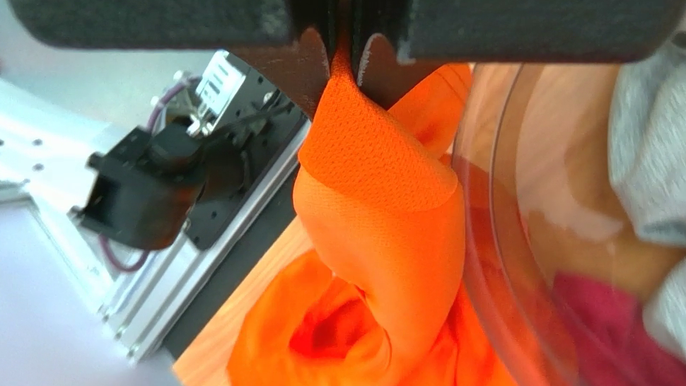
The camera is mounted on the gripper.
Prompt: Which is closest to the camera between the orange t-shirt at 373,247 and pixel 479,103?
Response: the orange t-shirt at 373,247

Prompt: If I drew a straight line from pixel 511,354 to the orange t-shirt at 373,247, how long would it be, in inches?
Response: 6.1 inches

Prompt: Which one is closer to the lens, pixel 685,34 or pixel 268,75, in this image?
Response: pixel 268,75

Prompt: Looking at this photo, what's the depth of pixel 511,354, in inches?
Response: 9.7 inches

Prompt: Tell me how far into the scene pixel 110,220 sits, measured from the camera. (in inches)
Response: 13.2 inches

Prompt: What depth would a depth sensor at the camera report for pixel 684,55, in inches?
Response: 9.5 inches

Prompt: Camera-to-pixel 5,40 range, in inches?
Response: 23.9 inches

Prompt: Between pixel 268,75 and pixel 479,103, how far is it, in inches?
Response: 7.0 inches

